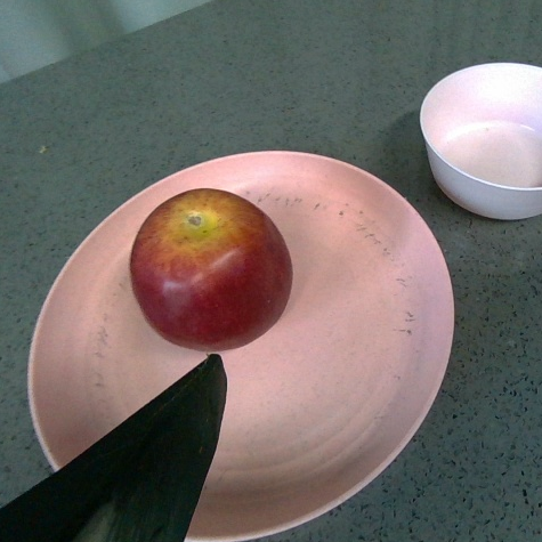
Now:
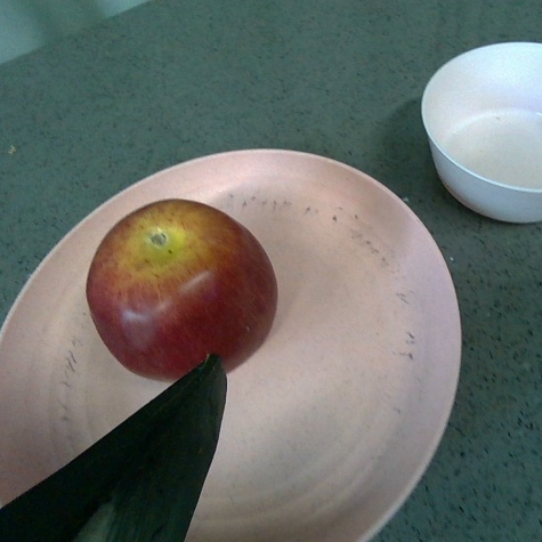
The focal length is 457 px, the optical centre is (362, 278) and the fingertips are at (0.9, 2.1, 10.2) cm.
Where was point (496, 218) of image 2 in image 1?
[485, 215]
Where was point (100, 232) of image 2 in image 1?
[130, 222]
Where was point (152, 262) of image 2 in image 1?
[190, 238]
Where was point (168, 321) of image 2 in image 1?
[204, 288]
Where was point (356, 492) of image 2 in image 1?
[361, 446]
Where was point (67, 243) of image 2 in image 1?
[101, 230]
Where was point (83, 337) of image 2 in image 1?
[114, 314]
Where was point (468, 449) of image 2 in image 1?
[459, 412]
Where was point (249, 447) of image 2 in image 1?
[266, 409]
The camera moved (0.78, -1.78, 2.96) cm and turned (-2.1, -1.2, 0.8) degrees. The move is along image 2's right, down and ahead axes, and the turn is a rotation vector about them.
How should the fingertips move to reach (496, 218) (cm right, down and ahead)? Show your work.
Match in image 1: (485, 215)
Lens distortion: small
Without the rotation = (485, 215) rotated by (2.1, 1.2, -0.8) degrees = (495, 196)
Shift in y = 196 - 218 = -22 px
Pixels from centre = 196 - 278 = -82 px
Depth = (focal length * move down - pixels from centre * move ahead) / shift = (457 * (-1.78) - (-82) * 2.96) / (-22) = (-813.46 - (-242.72)) / (-22) = -570.74 / (-22) = 25.9 cm
Right of the camera = (x - centre x) * depth / focal length = (496 - 362) * 25.9 / 457 = 7.6 cm
Down from the camera = (y - centre y) * depth / focal length = (218 - 278) * 25.9 / 457 = -3.4 cm
Offset = (right, down, depth) - fingertips = (7.6, -3.4, 25.9) - (0.9, 2.1, 10.2) = (6.7, -5.5, 15.7) cm
If I closed now, would that point be between the fingertips? no
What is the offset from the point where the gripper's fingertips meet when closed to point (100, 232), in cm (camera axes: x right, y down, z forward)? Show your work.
Match in image 1: (130, 222)
Lens distortion: small
Without the rotation = (130, 222) rotated by (2.1, 1.2, -0.8) degrees = (140, 209)
Shift in x = 140 - 100 = 40 px
Pixels from centre = 140 - 362 = -222 px
Depth = (focal length * move right - pixels from centre * move ahead) / shift = (457 * 0.78 - (-222) * 2.96) / 40 = (356.46 - (-657.12)) / 40 = 1013.58 / 40 = 25.3 cm
Right of the camera ≈ -14.7 cm
Down from the camera ≈ -2.6 cm
Offset = (right, down, depth) - fingertips = (-14.7, -2.6, 25.3) - (0.9, 2.1, 10.2) = (-15.6, -4.7, 15.1) cm
If I closed now, would that point be between the fingertips? no
